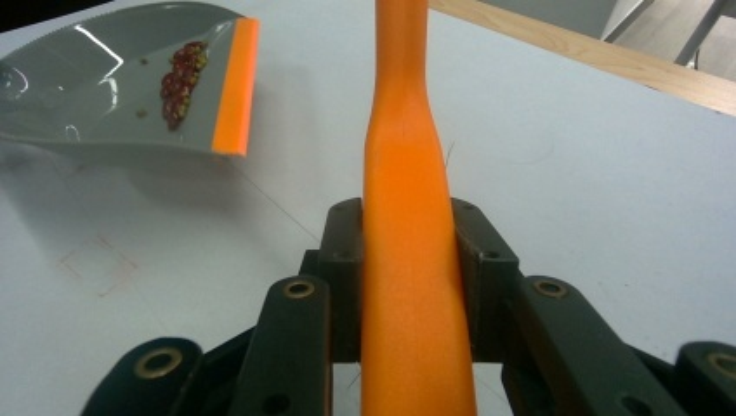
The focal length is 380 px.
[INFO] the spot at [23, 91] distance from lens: 24 centimetres
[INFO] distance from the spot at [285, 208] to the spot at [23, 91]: 19 centimetres
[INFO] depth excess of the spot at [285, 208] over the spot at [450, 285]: 16 centimetres
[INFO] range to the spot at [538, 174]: 26 centimetres
